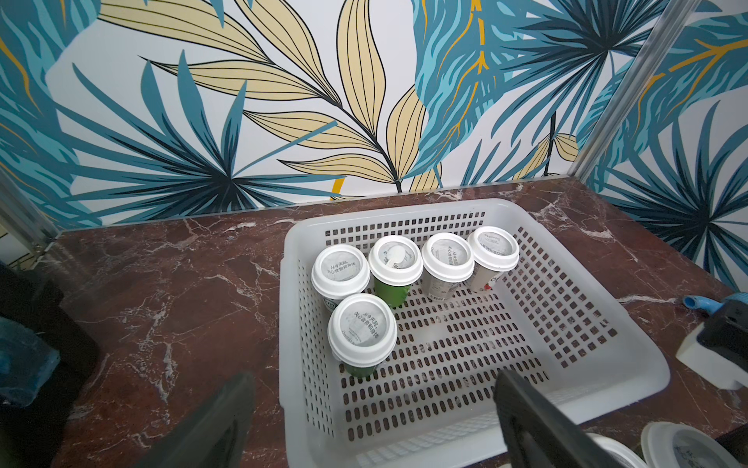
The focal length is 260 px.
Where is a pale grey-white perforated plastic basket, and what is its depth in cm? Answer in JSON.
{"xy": [549, 327], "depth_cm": 34.6}
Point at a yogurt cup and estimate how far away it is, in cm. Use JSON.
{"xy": [362, 327], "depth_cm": 27.5}
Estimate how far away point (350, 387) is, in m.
0.301
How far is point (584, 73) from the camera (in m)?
0.575
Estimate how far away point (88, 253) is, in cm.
41.4
